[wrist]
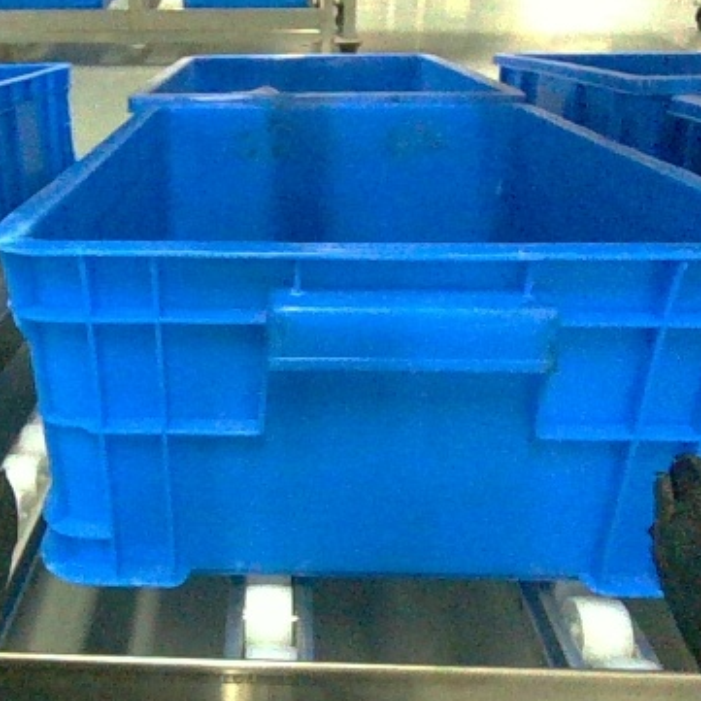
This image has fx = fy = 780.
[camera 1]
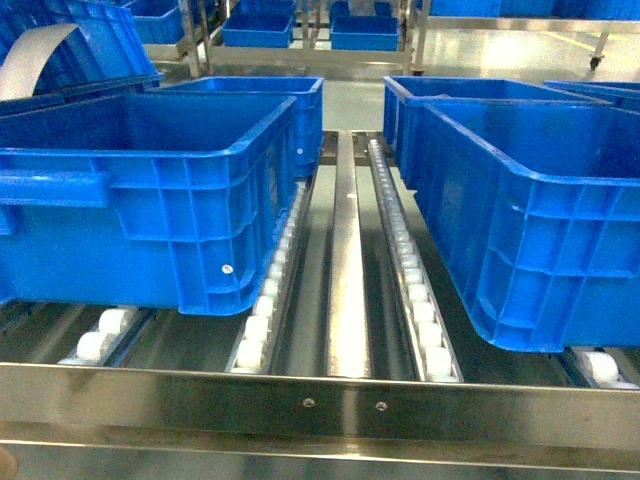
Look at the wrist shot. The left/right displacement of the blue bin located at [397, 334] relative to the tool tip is 4.4 cm to the right.
